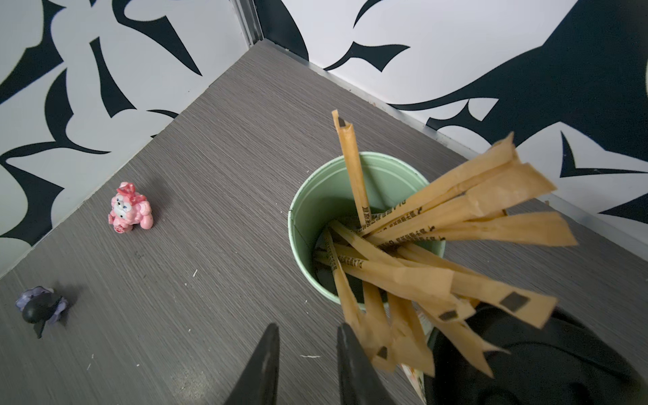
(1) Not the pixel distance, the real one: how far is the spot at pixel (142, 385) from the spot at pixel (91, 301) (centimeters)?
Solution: 14.0cm
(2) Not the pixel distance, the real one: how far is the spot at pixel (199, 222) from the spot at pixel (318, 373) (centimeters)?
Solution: 25.0cm
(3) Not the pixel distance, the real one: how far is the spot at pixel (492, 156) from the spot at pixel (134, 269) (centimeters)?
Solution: 42.6cm
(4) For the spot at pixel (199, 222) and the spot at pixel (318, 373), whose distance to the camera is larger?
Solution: the spot at pixel (199, 222)
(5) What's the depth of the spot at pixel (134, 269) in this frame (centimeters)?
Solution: 33.2cm
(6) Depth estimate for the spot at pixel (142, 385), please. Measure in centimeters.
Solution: 27.7cm
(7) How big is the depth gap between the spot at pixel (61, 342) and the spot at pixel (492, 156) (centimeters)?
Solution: 20.3cm
